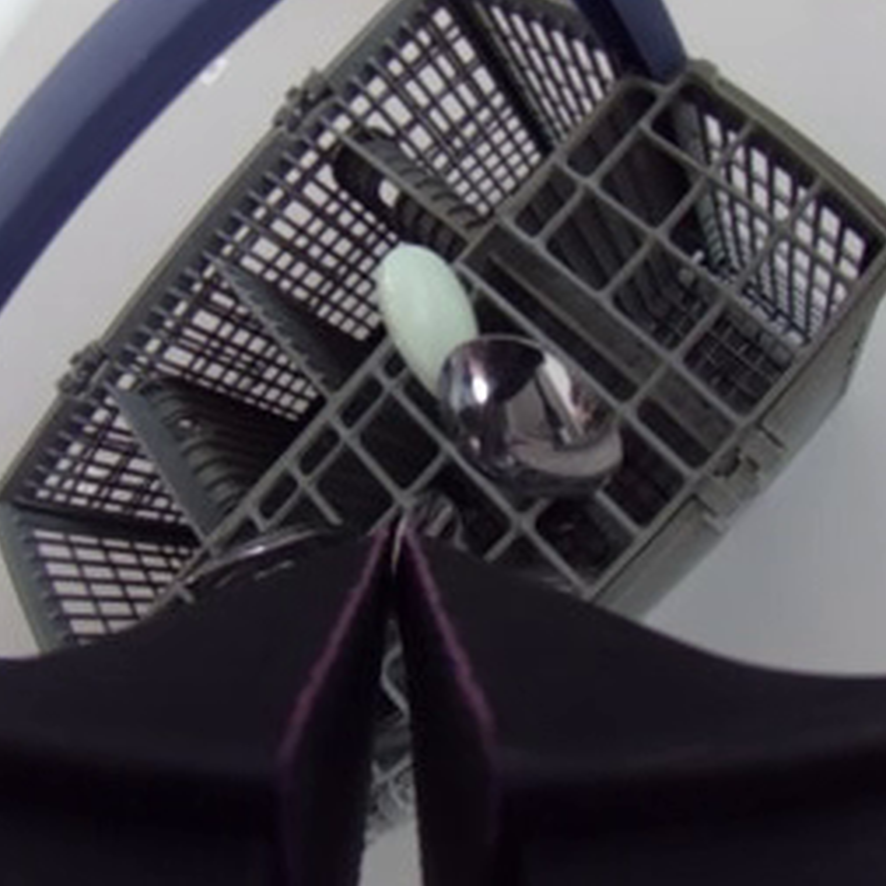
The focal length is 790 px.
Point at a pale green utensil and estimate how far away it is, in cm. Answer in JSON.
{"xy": [421, 306], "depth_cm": 12.0}
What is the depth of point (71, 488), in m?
0.241
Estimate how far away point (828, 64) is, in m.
0.261
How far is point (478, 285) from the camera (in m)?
0.165
